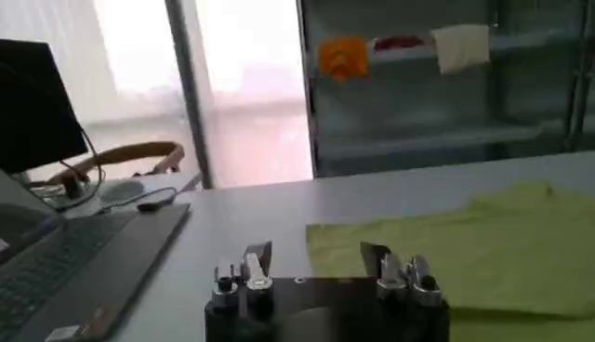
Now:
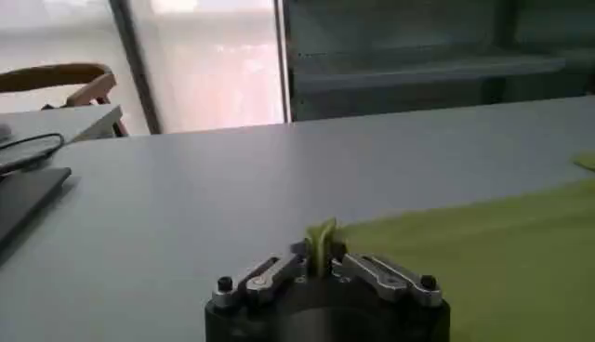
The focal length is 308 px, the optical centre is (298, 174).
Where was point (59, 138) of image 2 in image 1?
[173, 190]
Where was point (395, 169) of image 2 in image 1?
[366, 203]
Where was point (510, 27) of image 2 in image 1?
[500, 104]
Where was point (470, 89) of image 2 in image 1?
[474, 154]
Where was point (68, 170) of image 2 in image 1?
[188, 204]
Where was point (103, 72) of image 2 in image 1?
[176, 147]
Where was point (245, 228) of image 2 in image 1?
[283, 228]
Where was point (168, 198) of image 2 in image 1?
[243, 217]
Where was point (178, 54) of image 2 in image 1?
[231, 133]
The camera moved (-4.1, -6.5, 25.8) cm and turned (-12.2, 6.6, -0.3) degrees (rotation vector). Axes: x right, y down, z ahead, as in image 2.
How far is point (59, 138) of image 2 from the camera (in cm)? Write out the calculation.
Same point in image 1: (173, 190)
Lens distortion: small
Corrected for the turn = (173, 190) rotated by (12.2, -6.6, 0.3) degrees = (128, 122)
Shift in x = 128 - 59 = 69 px
Pixels from centre = 128 - 298 = -170 px
Depth = (focal length * move right - pixels from centre * move ahead) / shift = (308 * (-4.1) - (-170) * 25.8) / 69 = (-1262.8 - (-4386)) / 69 = 3123.2 / 69 = 45.3 cm
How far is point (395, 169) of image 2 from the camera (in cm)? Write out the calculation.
Same point in image 1: (366, 203)
Lens distortion: small
Corrected for the turn = (366, 203) rotated by (12.2, -6.6, 0.3) degrees = (330, 137)
Shift in x = 330 - 395 = -65 px
Pixels from centre = 330 - 298 = 32 px
Depth = (focal length * move right - pixels from centre * move ahead) / shift = (308 * (-4.1) - 32 * 25.8) / (-65) = (-1262.8 - 825.6) / (-65) = -2088.4 / (-65) = 32.1 cm
